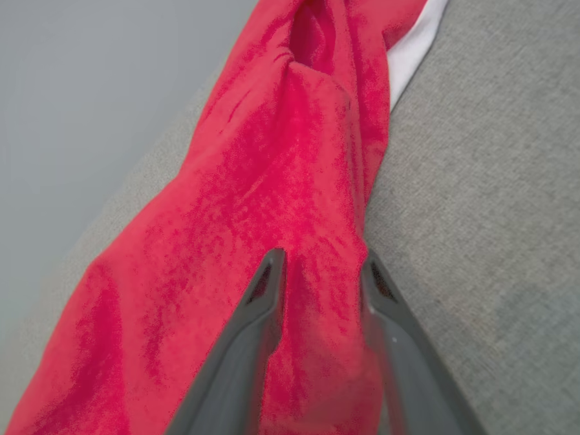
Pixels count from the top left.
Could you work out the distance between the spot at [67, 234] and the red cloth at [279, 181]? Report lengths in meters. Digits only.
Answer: 0.585
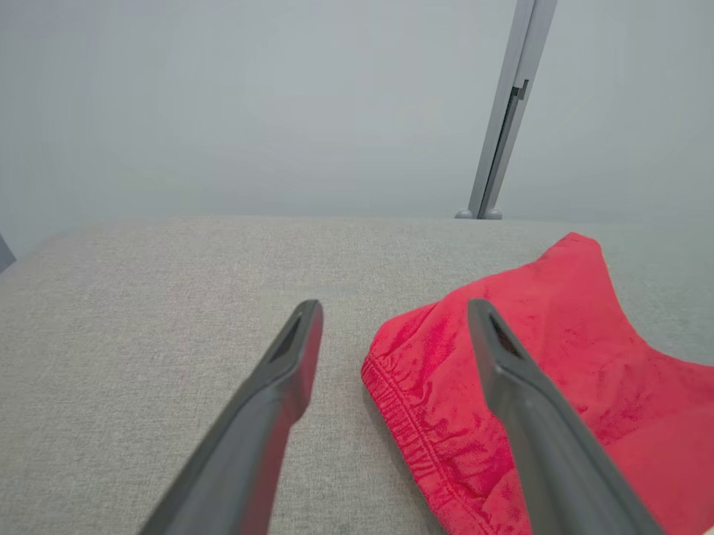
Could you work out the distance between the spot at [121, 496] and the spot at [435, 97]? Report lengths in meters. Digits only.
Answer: 0.663
